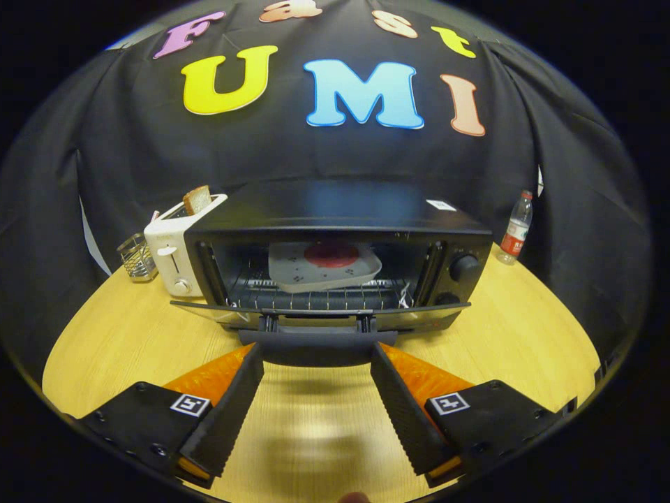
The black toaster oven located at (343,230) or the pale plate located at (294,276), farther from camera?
It's the pale plate.

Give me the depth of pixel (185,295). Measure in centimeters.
About 29.6 cm.

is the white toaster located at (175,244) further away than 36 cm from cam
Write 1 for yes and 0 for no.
0

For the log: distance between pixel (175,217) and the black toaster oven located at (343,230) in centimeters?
~29.6 cm

